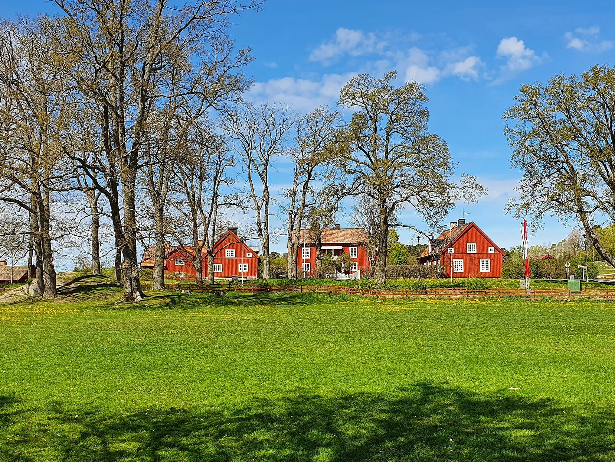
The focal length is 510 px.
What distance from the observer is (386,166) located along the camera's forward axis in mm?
38116

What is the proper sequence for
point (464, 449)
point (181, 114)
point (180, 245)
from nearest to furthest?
point (464, 449) < point (180, 245) < point (181, 114)

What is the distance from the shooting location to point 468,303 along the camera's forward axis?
30.5 metres

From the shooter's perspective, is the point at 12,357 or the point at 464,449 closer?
the point at 464,449

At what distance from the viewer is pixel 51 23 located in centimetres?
2801

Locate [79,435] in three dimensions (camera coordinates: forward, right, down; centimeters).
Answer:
(708, -313, 281)

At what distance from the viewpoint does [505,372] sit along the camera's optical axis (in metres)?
10.4

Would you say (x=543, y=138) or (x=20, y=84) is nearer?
(x=20, y=84)

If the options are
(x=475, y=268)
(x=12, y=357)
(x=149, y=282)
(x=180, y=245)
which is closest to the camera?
(x=12, y=357)

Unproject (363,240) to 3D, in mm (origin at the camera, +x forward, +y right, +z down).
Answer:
(70454, 7794, 1295)

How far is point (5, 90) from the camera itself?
29.5 m

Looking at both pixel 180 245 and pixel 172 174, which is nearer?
pixel 180 245

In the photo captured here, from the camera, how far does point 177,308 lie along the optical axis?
91.4 feet

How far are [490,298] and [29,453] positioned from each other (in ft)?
98.8

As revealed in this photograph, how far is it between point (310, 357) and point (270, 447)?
5.81 m

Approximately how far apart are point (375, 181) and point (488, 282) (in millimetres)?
14412

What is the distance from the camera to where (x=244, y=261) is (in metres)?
71.4

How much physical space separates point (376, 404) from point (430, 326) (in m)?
11.0

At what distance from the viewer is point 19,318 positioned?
22.2 metres

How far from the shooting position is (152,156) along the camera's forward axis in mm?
27842

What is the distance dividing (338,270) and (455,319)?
50.5 metres

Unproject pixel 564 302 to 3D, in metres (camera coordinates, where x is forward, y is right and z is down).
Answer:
(29.83, 15.27, 4.23)

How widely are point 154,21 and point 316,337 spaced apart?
21.4 m
